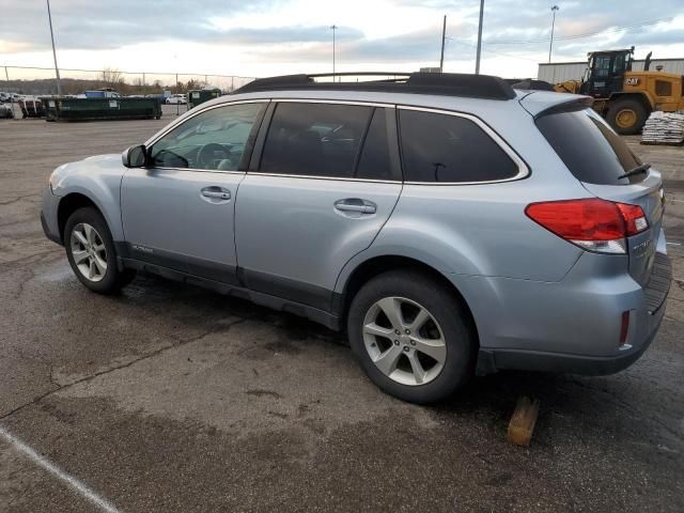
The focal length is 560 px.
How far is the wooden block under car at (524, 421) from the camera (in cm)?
284.6
